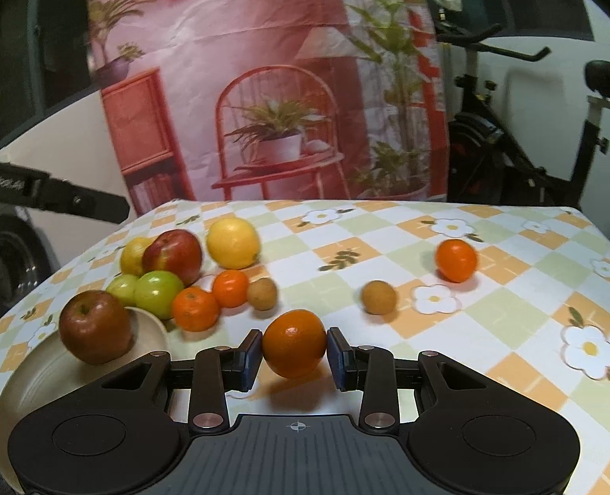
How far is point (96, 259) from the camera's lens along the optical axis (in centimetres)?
43.2

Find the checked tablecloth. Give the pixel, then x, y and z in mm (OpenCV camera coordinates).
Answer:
(503, 306), at (158, 43, 188)

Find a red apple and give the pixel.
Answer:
(95, 327)

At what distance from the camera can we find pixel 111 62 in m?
0.619

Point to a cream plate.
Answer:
[30, 380]

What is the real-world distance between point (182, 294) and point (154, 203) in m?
0.760

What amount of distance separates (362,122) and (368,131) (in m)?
0.041

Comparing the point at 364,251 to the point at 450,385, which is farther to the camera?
the point at 364,251

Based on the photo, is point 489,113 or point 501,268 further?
point 489,113

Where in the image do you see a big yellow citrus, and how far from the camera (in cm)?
(232,243), 28.8 cm

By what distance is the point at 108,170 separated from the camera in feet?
3.263

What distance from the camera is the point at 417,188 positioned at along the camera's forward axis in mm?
1144

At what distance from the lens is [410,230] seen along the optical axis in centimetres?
33.2

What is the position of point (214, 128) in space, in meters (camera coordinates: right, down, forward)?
(-0.278, -0.376, 0.831)

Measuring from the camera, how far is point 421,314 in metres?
0.204

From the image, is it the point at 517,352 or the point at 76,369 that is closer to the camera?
the point at 517,352

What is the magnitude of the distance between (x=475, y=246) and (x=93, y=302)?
363mm

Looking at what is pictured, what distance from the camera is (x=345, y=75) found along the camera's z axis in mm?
880

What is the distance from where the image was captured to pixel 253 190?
0.957 meters

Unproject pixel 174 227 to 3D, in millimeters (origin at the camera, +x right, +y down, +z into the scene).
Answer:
(-234, -38, 488)

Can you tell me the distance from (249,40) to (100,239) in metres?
1.029
